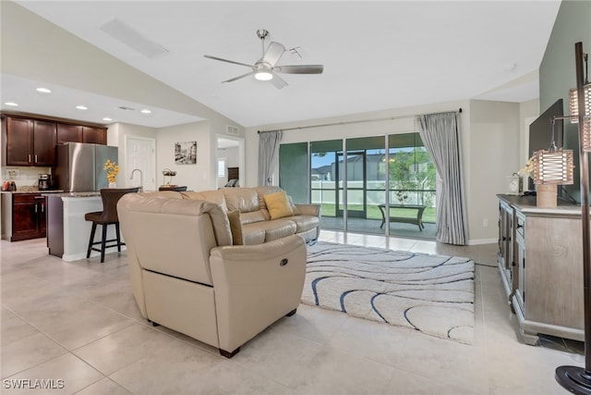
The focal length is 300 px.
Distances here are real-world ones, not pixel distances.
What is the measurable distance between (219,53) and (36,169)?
500cm

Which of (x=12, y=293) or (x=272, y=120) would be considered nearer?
(x=12, y=293)

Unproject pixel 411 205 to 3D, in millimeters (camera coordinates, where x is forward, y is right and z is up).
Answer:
(5734, 2249, -161)

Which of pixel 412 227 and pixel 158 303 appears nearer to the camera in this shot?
pixel 158 303

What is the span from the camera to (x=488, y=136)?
5.01 m

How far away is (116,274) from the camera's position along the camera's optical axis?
3.42m

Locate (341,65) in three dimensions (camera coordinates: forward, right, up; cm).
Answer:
(440, 68, 197)

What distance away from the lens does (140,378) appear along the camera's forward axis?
1591 mm

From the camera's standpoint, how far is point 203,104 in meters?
6.39

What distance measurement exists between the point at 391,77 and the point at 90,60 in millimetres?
4670

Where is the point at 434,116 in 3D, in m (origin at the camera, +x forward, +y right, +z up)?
(5.21, 2.45, 1.43)

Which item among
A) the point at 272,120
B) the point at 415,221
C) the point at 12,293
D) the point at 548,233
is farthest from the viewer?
the point at 272,120

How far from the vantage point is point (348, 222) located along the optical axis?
646cm

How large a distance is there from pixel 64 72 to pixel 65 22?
66 cm

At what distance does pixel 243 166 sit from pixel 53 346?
19.6ft

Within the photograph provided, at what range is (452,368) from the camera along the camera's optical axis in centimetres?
167

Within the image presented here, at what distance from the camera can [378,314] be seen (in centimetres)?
235

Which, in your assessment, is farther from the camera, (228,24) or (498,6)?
(228,24)

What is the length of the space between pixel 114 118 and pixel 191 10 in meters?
3.97

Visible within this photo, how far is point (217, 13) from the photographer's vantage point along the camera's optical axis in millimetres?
3562

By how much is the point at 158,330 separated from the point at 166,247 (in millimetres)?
703

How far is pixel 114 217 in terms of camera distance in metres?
3.90

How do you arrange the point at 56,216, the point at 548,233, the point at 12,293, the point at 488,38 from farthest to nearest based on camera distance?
the point at 56,216 > the point at 488,38 > the point at 12,293 > the point at 548,233
